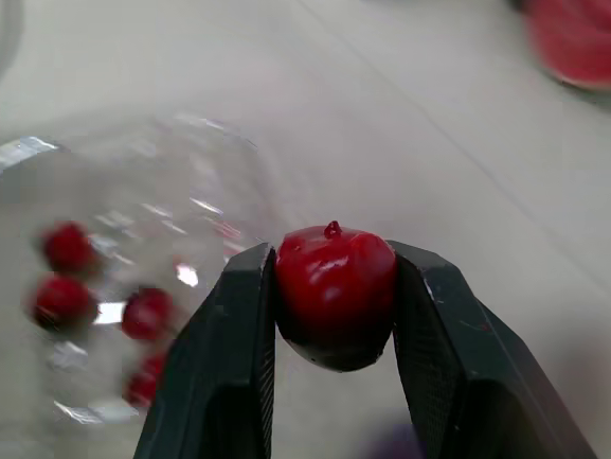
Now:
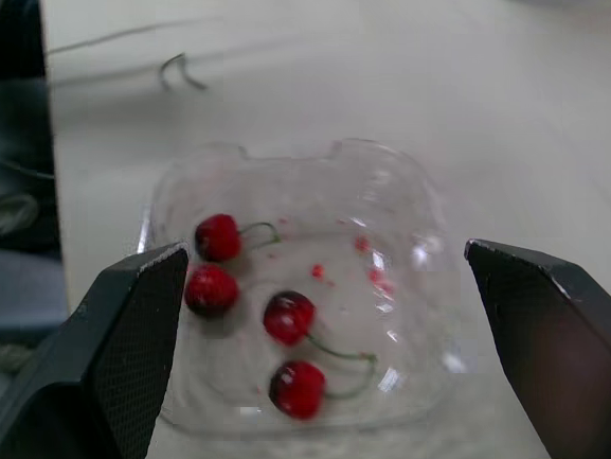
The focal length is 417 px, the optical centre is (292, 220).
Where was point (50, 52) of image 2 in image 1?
out of view
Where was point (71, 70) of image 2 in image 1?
out of view
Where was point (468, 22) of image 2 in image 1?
[337, 18]
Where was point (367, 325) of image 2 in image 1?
hidden
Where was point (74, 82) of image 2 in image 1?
out of view
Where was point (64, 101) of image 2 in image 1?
out of view
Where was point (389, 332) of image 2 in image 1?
hidden
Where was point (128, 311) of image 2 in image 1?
on the gripper
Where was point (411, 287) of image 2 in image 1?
hidden
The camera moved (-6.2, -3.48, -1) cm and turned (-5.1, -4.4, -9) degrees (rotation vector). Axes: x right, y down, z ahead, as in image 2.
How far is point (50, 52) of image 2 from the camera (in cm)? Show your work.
Match in image 1: out of view, so can't triangulate
Depth by eye ≈ 38.0 cm
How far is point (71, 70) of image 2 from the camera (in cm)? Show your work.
Match in image 1: out of view, so can't triangulate
Depth by eye ≈ 36.9 cm
